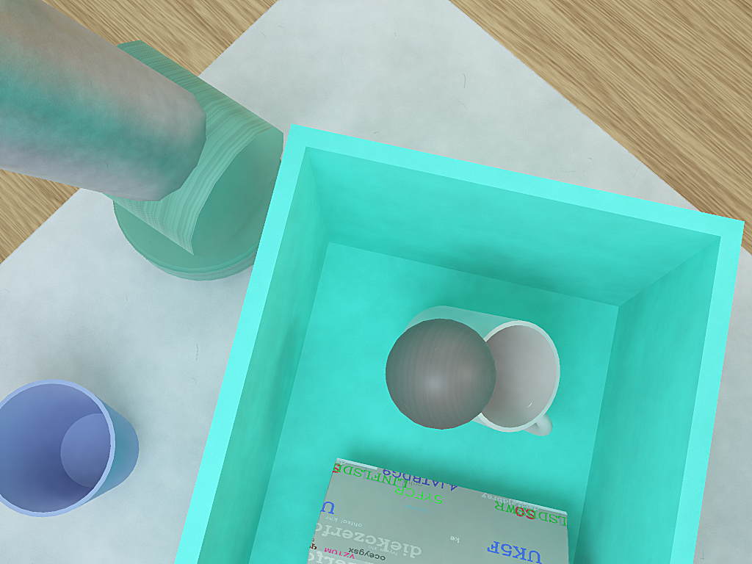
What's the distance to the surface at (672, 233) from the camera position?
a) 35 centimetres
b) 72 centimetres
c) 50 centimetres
c) 50 centimetres
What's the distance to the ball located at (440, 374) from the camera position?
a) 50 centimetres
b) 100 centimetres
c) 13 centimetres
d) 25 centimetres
a) 50 centimetres
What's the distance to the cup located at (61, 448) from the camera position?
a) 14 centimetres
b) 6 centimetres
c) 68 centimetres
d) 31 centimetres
c) 68 centimetres
